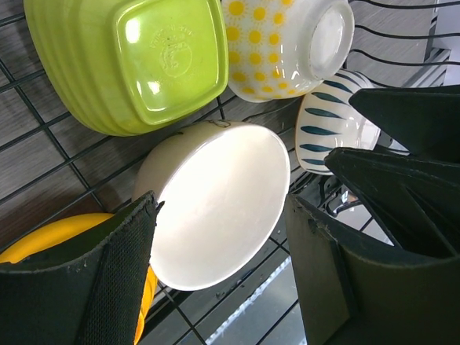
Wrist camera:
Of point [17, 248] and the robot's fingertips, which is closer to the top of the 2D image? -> the robot's fingertips
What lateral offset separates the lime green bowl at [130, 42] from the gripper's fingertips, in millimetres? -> left 39
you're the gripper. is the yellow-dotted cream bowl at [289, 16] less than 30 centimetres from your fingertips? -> yes
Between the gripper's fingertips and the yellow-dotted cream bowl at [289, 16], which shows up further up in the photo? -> the yellow-dotted cream bowl at [289, 16]
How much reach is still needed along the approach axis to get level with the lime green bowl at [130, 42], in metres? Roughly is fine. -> 0.04
